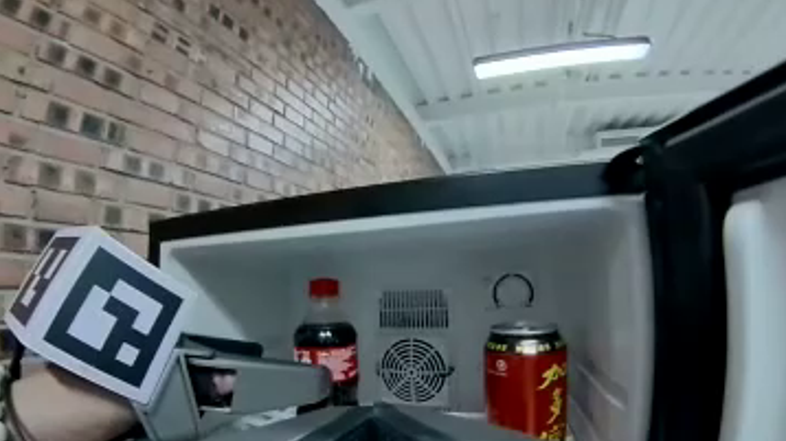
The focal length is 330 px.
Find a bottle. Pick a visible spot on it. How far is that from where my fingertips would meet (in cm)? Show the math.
Where the fingertips would meet: pixel (361, 404), depth ~ 10.7 cm
Bottle: pixel (328, 334), depth ~ 29.3 cm
Forward = object depth - fingertip depth = 29.3 - 10.7 = 18.6 cm
Right of the fingertips ~ -4.2 cm
Down from the fingertips ~ 2.5 cm
Straight-line distance = sqrt(forward**2 + right**2 + down**2) = sqrt(18.6**2 + (-4.2)**2 + 2.5**2) = 19.2 cm
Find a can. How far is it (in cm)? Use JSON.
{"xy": [525, 374], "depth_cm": 21.8}
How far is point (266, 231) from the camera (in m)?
0.239
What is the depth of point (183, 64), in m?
0.709
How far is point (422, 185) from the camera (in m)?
0.201
